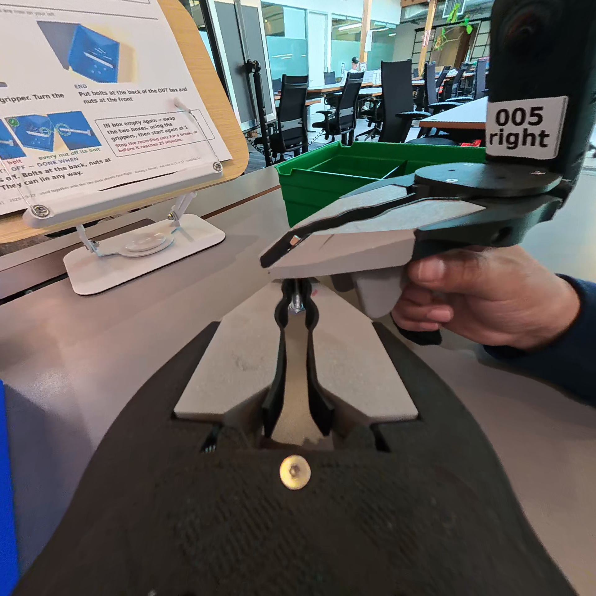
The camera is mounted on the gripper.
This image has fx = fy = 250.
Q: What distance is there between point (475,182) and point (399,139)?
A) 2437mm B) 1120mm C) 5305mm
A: A) 2437mm
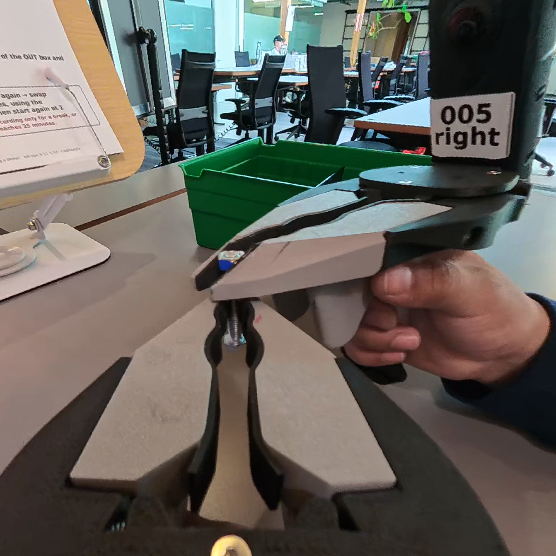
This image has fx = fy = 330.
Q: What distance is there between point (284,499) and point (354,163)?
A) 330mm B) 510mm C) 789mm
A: B) 510mm
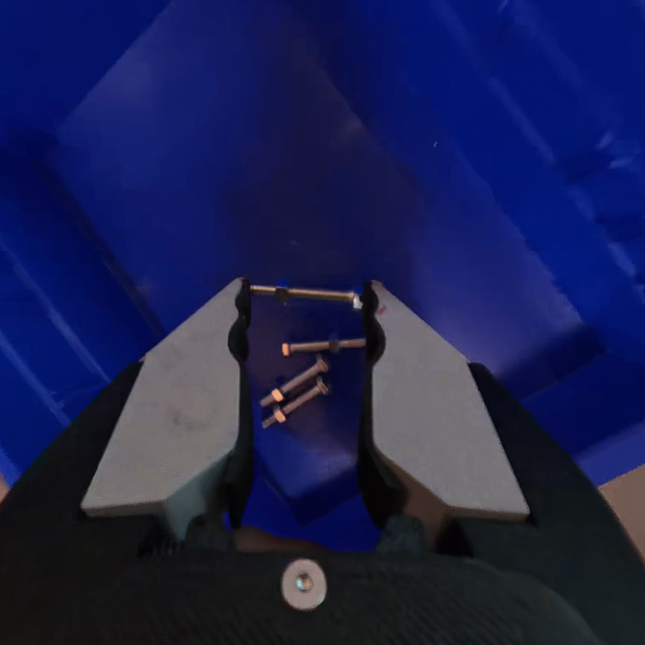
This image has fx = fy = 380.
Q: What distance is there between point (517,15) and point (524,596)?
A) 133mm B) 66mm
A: A) 133mm
